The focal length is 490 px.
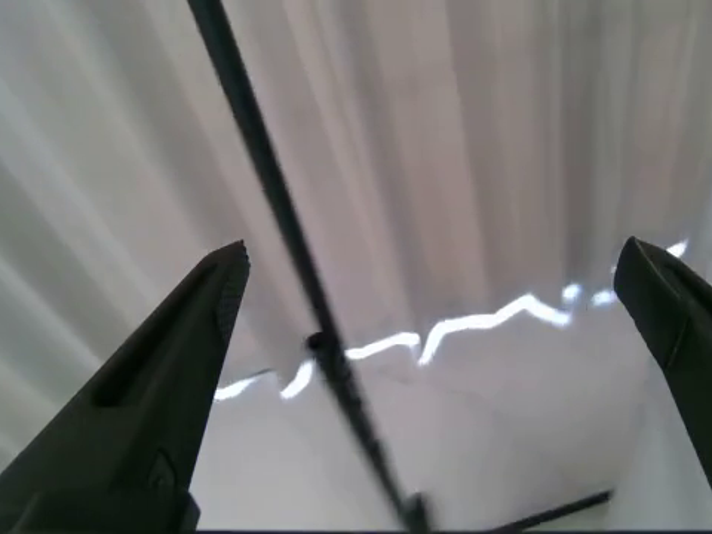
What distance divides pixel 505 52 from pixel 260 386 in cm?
114.0

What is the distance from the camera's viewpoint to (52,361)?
1295 mm

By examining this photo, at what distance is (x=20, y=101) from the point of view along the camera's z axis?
95.1cm

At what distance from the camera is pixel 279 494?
3.980 feet

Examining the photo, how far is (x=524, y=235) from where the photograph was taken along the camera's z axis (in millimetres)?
1310

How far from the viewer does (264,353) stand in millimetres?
1365

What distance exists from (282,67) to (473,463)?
988 mm

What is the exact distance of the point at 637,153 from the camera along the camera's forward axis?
1.163m

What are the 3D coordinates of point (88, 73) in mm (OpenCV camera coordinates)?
(-493, -359, 923)

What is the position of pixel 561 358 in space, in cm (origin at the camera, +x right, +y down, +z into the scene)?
(56.7, 25.2, 127.6)

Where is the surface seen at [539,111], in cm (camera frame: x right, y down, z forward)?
(42.9, -36.3, 108.7)

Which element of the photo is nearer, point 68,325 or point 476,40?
point 476,40

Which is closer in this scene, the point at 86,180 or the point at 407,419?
the point at 86,180

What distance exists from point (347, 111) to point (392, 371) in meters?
0.749

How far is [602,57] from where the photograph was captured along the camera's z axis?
39.67 inches

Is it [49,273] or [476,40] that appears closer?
[476,40]

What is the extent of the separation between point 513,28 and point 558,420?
35.85 inches

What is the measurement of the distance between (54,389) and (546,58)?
4.886ft

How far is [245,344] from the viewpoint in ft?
4.478

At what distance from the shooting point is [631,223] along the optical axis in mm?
1306

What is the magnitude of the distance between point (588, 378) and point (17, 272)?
4.607ft
